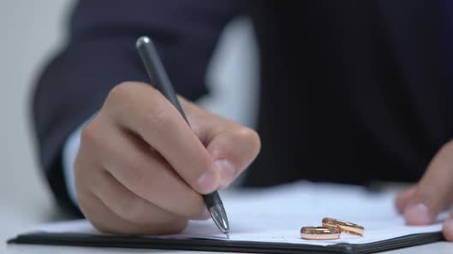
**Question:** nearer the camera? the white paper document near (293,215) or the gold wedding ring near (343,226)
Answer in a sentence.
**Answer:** The gold wedding ring is closer.

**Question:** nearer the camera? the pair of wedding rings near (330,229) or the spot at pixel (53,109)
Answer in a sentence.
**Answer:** The pair of wedding rings near (330,229) is closer.

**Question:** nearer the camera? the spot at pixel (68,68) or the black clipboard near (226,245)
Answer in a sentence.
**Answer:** The black clipboard near (226,245) is closer.

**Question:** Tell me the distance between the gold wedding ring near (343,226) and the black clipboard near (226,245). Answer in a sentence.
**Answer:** It comes to 7.0 centimetres.

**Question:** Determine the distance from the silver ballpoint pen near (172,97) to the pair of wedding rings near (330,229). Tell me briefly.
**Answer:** ~12.9 centimetres

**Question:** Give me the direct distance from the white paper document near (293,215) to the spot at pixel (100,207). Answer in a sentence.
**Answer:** I'd say 15.1 centimetres.

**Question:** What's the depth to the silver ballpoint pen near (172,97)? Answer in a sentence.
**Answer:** The depth is 58.7 centimetres.

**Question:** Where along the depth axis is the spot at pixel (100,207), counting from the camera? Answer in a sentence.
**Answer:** Its depth is about 60.2 centimetres.

